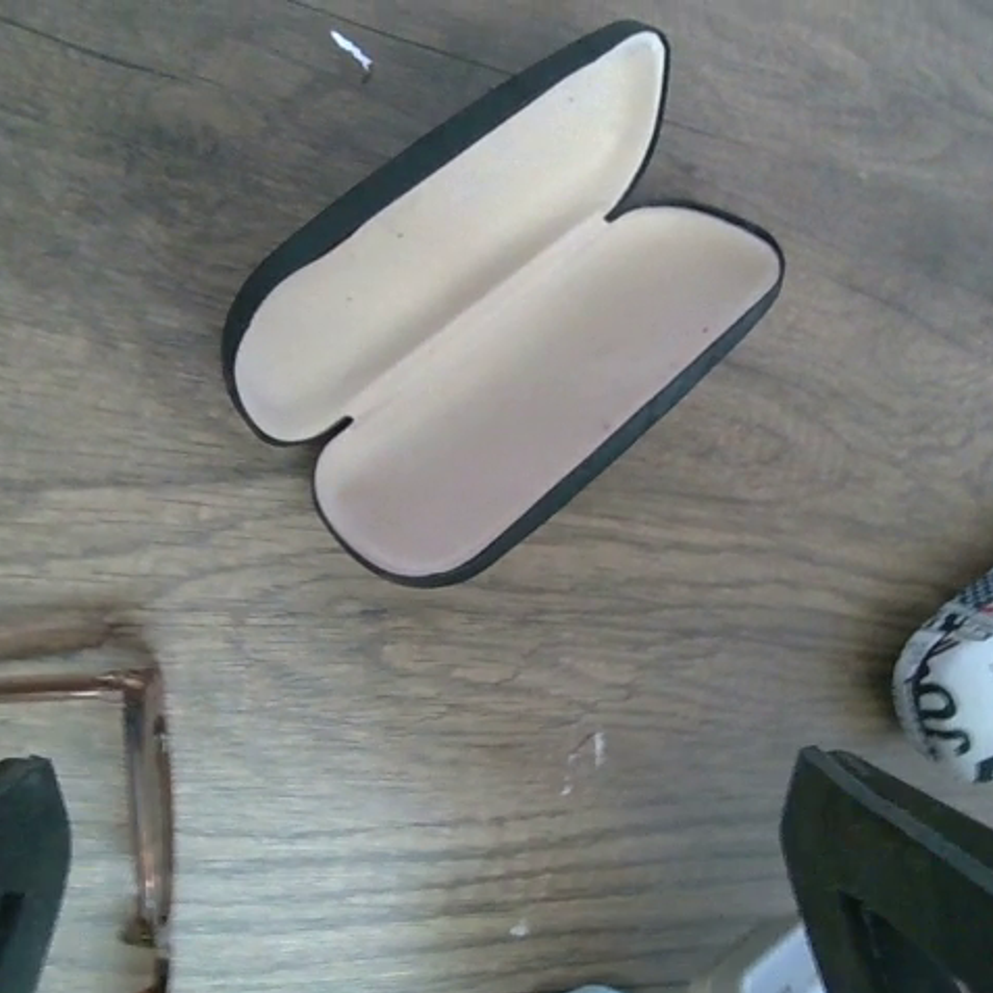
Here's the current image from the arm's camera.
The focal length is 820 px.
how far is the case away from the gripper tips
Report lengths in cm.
17.8 cm
